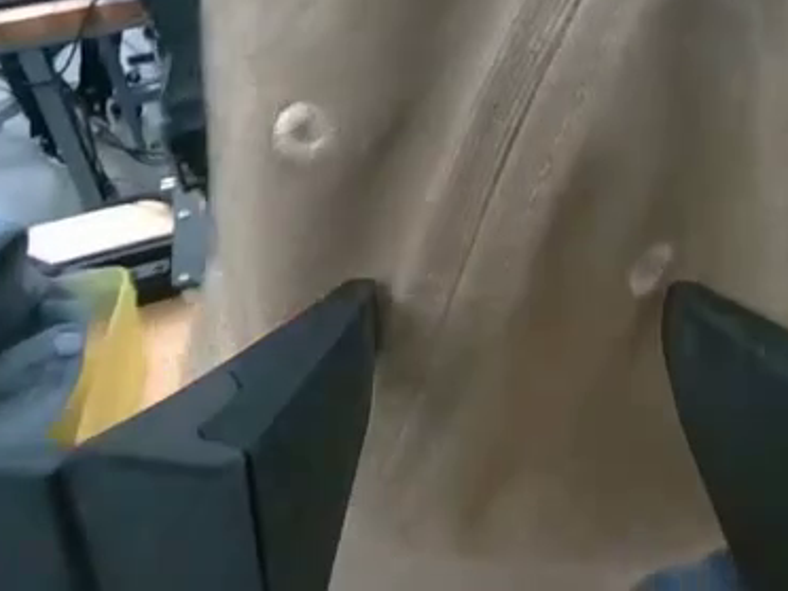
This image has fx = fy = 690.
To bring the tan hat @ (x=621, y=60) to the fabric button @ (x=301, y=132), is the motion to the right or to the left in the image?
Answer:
left
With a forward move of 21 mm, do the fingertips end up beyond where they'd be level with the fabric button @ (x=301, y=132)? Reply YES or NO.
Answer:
YES
